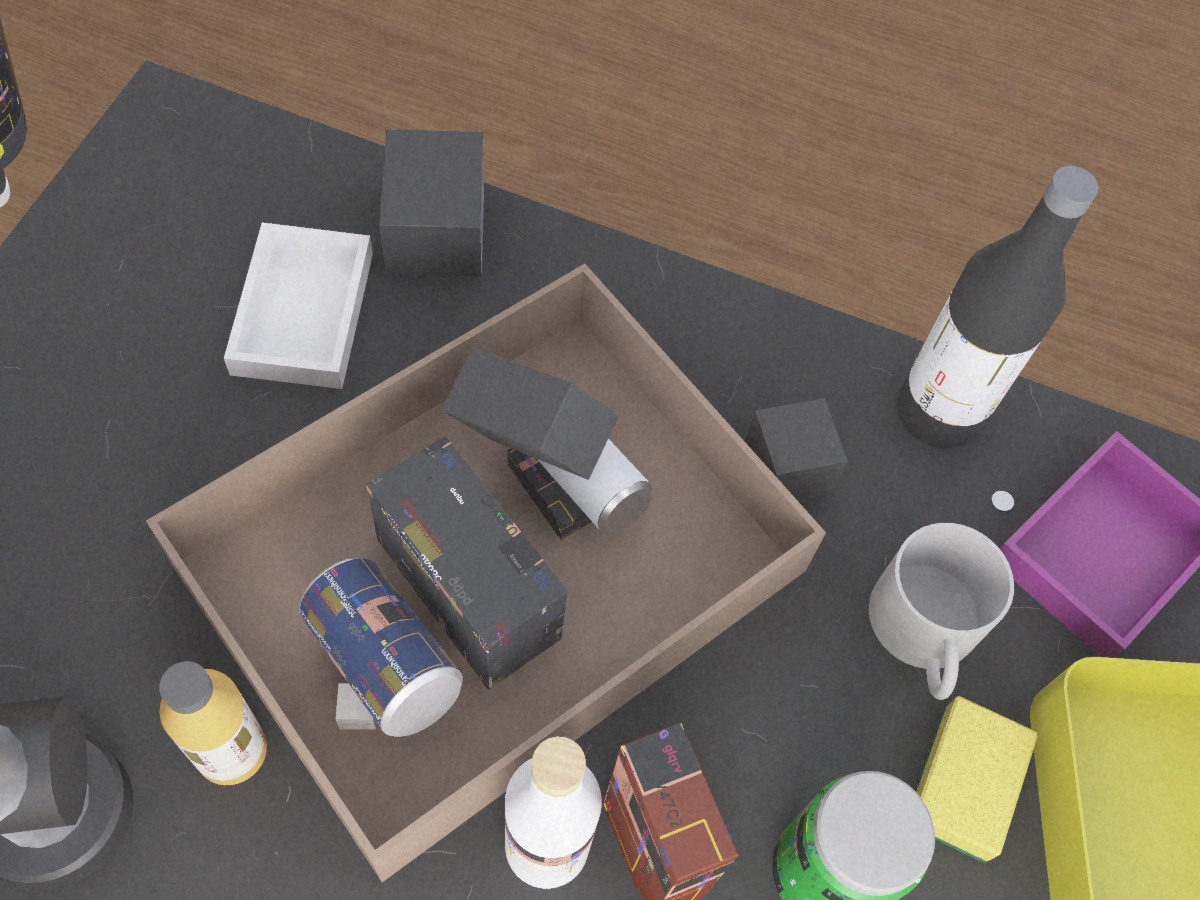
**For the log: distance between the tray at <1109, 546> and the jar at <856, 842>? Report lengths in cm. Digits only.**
40.4

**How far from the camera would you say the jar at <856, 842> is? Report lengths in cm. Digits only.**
80.0

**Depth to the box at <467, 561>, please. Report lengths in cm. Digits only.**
91.5

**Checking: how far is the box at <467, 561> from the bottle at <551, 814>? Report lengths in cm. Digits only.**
21.3

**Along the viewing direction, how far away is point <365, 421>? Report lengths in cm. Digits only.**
102.6

